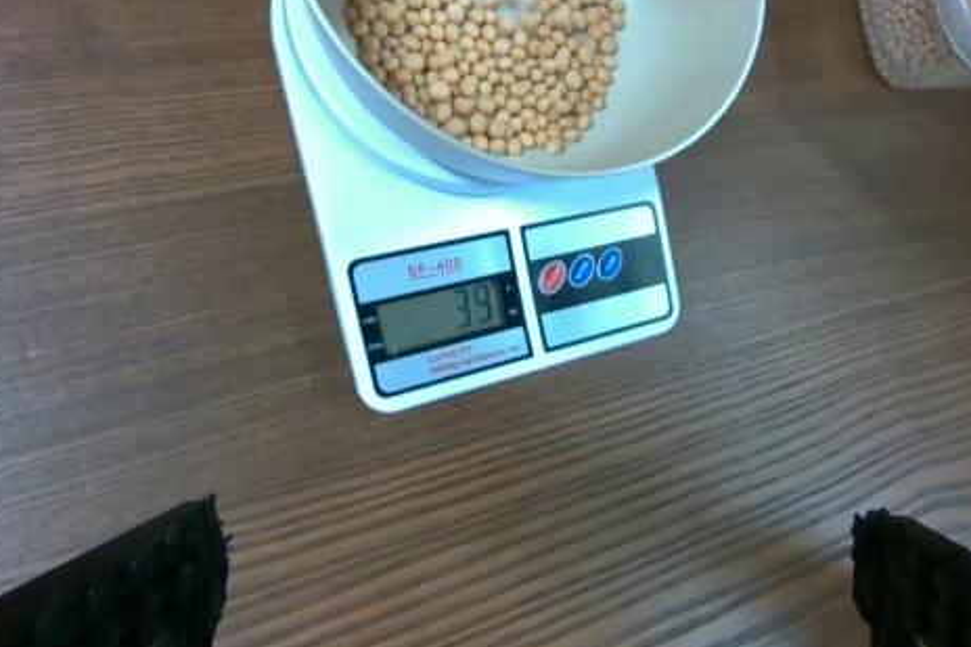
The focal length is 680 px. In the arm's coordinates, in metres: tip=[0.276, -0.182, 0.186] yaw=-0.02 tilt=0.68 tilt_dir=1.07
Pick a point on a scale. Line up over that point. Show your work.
Scale: pixel (616, 323)
Spot straight below the gripper: (381, 443)
Gap right in the picture: about 0.101 m
Gap up in the picture: about 0.054 m
Picture right, in the arm's axes = (cos(yaw), sin(yaw)) = (cos(-0.02), sin(-0.02)) = (1.000, -0.020)
Picture up, in the arm's axes = (-sin(yaw), cos(yaw)) = (0.020, 1.000)
Move = gap right * picture right + gap up * picture up = 0.101 * (1.000, -0.020) + 0.054 * (0.020, 1.000) = (0.102, 0.052) m
Goal = tip + move = (0.276, -0.182) + (0.102, 0.052) = (0.378, -0.130) m
Distance to move = sqrt(0.102^2 + 0.052^2) = 0.114 m
Lined up already (within 0.02 m)? 0.114 >= 0.02, so no
